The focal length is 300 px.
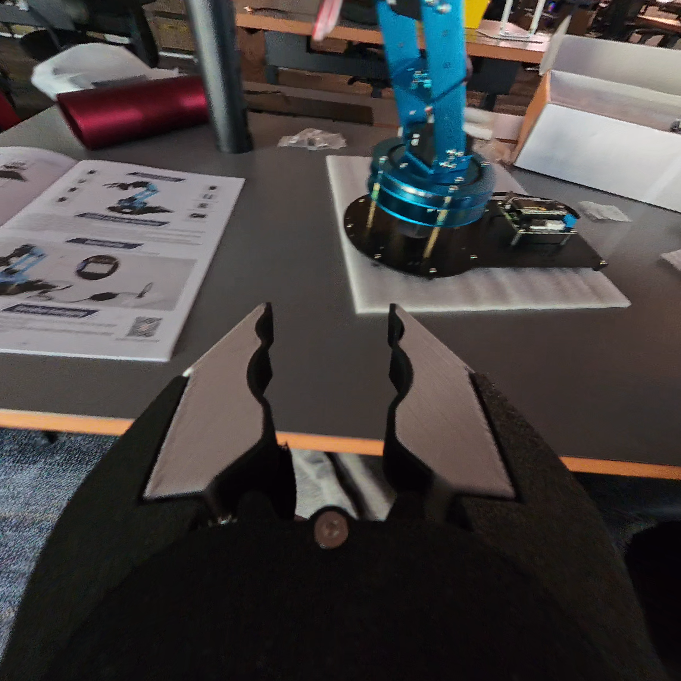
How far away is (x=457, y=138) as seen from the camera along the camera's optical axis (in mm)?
237

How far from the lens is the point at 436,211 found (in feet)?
0.848

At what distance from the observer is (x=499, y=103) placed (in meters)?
3.140

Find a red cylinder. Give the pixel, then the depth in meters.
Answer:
(131, 109), 0.393 meters

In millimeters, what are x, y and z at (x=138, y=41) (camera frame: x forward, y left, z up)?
(1284, 891, 1314)

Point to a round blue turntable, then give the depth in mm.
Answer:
[426, 194], 248 mm

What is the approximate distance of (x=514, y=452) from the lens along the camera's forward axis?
7.0cm

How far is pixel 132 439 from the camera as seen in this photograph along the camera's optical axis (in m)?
0.071

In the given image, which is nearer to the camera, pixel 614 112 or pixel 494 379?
pixel 494 379

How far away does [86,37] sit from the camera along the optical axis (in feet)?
5.118

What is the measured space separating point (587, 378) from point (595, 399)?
20 mm

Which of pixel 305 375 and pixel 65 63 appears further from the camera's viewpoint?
pixel 65 63

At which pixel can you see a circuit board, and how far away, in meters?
(535, 217), 0.330 meters

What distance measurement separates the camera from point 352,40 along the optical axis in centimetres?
101.5

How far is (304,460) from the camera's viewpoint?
0.218 metres

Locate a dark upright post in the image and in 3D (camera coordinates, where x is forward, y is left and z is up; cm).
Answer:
(216, 66), at (35.5, 15.0, 33.1)

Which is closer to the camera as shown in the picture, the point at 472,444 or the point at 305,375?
the point at 472,444

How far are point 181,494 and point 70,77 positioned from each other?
62.6 centimetres

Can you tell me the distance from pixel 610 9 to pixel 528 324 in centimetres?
383.5

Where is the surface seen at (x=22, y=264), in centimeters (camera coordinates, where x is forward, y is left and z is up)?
(26.2, 28.4, 6.7)

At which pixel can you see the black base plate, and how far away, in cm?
[519,252], 32.9 cm

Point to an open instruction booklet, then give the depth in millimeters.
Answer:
(93,248), 284 millimeters

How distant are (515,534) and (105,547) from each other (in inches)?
2.86
